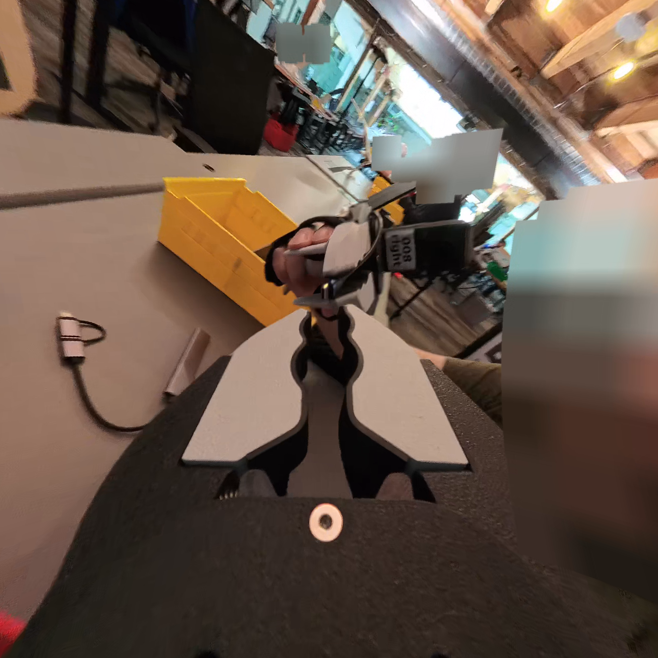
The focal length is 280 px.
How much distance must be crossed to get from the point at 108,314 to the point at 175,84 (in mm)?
3805

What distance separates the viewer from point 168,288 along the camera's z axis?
1.311 ft

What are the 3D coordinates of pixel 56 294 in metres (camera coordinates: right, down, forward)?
(-0.298, -0.037, 0.301)

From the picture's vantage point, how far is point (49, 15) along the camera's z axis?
249.8 cm

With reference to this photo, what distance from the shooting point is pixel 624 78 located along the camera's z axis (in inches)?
145.69

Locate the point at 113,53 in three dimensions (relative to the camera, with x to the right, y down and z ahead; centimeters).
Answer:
(-217.0, -278.2, 278.6)

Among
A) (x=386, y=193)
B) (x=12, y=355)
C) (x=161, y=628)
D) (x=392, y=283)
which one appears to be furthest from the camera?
(x=392, y=283)

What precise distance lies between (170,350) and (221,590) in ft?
1.14

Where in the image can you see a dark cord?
(106, 424)

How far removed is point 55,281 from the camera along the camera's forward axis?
0.31m

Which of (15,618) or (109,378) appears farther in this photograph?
(109,378)

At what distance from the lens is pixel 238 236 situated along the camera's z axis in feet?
1.98

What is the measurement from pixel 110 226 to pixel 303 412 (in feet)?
1.62

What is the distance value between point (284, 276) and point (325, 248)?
0.272ft

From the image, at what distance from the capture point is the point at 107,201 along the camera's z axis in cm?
43.7

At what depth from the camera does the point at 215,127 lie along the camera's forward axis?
4.010 ft

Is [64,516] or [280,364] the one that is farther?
[64,516]

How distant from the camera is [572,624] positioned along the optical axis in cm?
4.0
